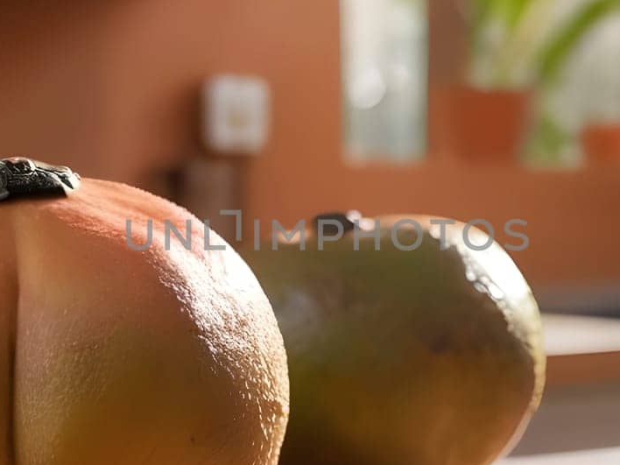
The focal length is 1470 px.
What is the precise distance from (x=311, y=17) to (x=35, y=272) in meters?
2.30

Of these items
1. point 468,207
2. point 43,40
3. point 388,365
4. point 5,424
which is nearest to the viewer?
point 5,424

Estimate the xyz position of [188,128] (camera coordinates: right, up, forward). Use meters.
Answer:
(-0.21, 0.18, 2.52)

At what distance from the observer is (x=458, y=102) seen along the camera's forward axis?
120 inches

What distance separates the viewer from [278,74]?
2635 millimetres

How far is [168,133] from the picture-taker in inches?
98.3

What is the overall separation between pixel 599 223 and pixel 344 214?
2613 mm

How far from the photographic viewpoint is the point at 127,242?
0.43 m

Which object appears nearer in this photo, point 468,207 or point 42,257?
point 42,257

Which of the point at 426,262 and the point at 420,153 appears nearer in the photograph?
the point at 426,262

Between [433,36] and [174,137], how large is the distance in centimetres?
85

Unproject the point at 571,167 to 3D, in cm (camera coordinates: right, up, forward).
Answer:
(56, 14, 314)

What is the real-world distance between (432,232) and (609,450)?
0.68ft

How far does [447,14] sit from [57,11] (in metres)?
1.05

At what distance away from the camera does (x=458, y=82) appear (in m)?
3.17

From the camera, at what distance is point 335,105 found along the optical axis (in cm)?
269

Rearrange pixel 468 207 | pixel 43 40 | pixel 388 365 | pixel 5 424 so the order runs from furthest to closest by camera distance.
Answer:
pixel 468 207 > pixel 43 40 > pixel 388 365 > pixel 5 424

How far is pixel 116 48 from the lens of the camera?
244 centimetres

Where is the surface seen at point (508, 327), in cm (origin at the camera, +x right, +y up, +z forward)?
(8, -4, 60)

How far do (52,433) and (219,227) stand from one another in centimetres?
210

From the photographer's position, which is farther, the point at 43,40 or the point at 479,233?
the point at 43,40

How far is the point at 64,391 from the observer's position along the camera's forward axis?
1.32 ft

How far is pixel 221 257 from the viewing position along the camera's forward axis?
0.46 m
